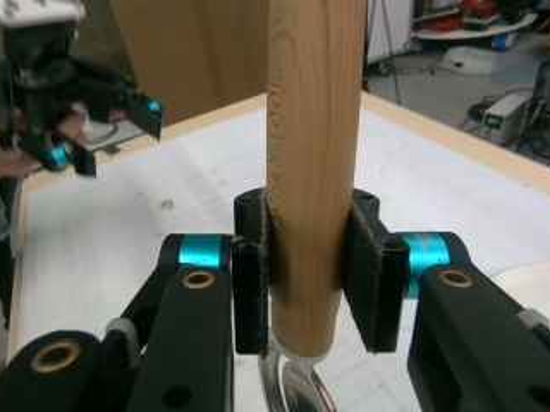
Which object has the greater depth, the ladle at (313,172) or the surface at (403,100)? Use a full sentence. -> Of the ladle at (313,172) and the surface at (403,100), the more distant from the viewpoint is the surface at (403,100).
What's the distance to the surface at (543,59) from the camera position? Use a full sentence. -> From the lens, the surface at (543,59) is about 226.9 cm away.
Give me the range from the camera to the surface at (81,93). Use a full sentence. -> The camera sees the surface at (81,93) at a depth of 33.5 cm.
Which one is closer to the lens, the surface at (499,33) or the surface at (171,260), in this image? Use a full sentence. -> The surface at (499,33) and the surface at (171,260) differ in depth, and the closer of them is the surface at (171,260).
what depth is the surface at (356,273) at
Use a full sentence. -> From the lens, the surface at (356,273) is about 8.9 cm away.
